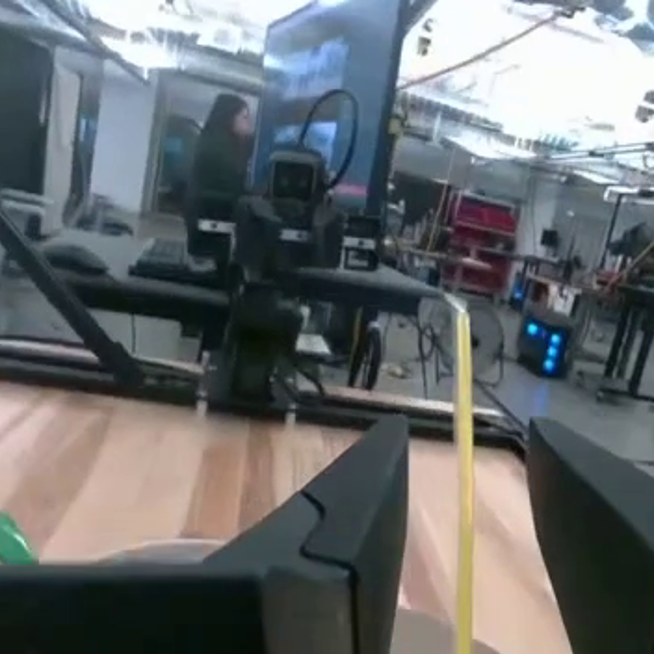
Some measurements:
The distance from the gripper fingertips to the green-handled spoon is what?
11.0 inches
